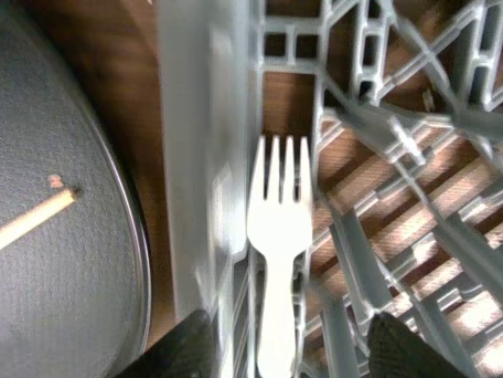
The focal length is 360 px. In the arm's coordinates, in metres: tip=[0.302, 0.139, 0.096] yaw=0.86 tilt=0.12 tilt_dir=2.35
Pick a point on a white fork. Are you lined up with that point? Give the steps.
White fork: at (278, 213)
Going straight down, the gripper lands at: (290, 228)
Gap right in the picture ≈ -0.005 m
Gap up in the picture ≈ 0.006 m
Picture right, in the arm's axes = (cos(yaw), sin(yaw)) = (cos(0.86), sin(0.86)) = (0.652, 0.758)
Picture up, in the arm's axes = (-sin(yaw), cos(yaw)) = (-0.758, 0.652)
Move = gap right · picture right + gap up · picture up = -0.005 · (0.652, 0.758) + 0.006 · (-0.758, 0.652) = (-0.008, 0.000) m
New position = tip + move = (0.302, 0.139) + (-0.008, 0.000) = (0.294, 0.139) m
Distance to move = √((-0.008)² + 0.000²) = 0.008 m
Lined up (within 0.02 m)? 0.008 < 0.02, so yes
